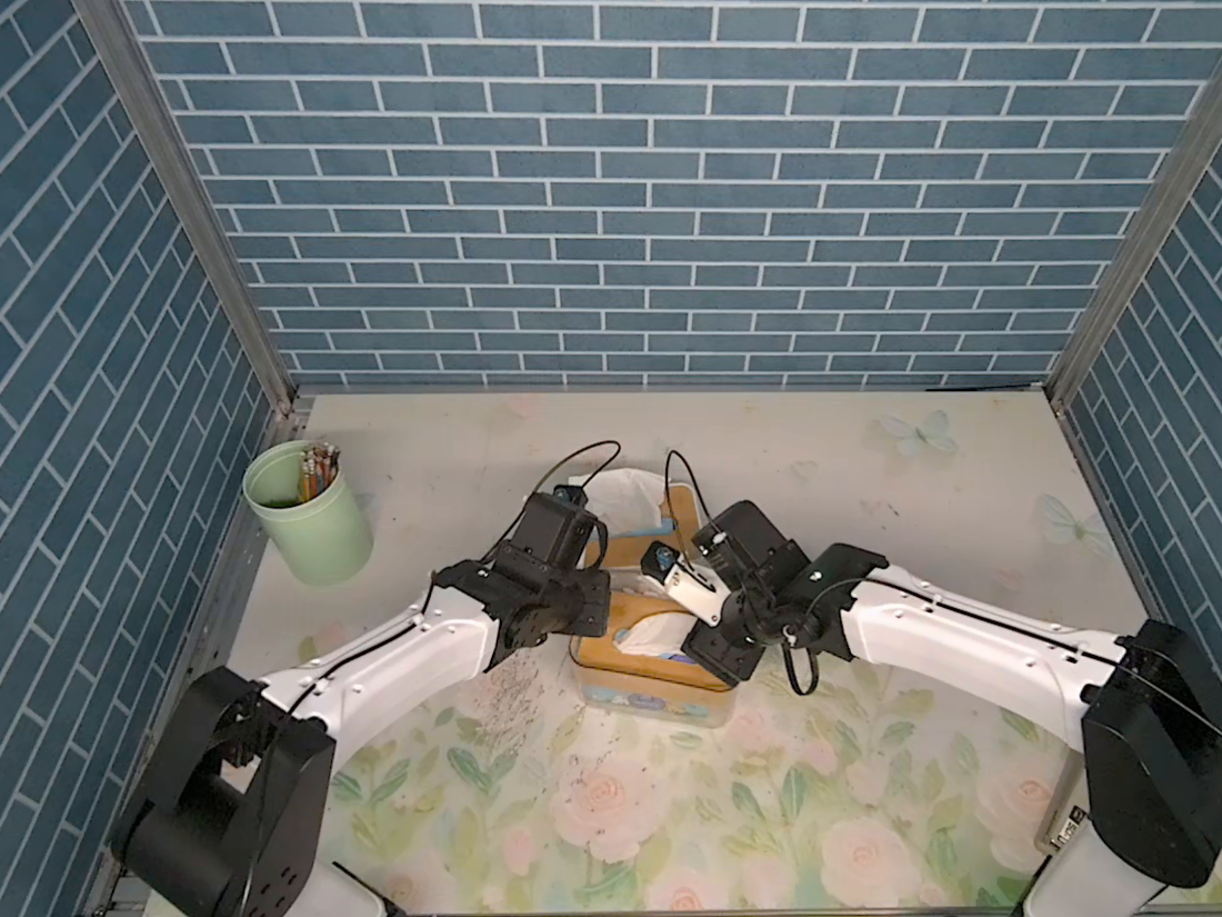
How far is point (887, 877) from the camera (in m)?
0.809
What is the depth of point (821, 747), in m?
0.891
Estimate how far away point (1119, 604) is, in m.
1.022
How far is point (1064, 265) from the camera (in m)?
1.107
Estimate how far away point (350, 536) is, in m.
0.990
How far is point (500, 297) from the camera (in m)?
1.136
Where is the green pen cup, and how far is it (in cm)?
(323, 537), 92.6 cm
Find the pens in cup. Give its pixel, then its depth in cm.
(317, 466), 90.6 cm
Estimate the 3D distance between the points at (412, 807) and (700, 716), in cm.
31.7
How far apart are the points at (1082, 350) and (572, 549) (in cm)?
89.0
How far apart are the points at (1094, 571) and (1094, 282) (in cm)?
39.8
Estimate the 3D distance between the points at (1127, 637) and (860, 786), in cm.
44.7
